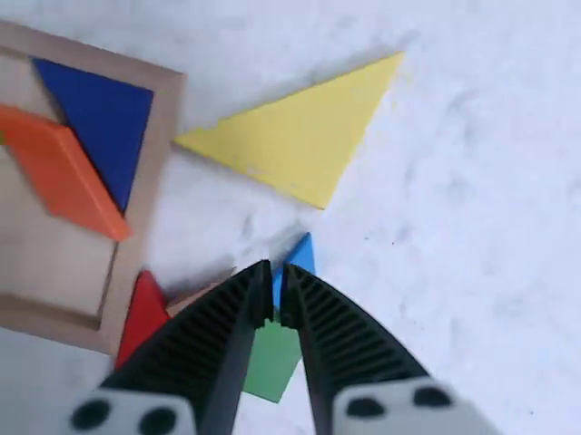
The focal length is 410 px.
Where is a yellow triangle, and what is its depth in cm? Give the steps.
Position in the image: (290, 140)
Endpoints: (288, 95), (329, 202)
Apparent size = √((329 − 288)² + (202 − 95)²) = 115 px
Physical size ≈ 4.7 cm
Distance = focal length × physical size / apparent size = 410 × 4.7 / 115 = 16.8 cm
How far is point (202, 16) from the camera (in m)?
0.169
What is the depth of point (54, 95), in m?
0.165
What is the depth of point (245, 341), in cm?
11.2
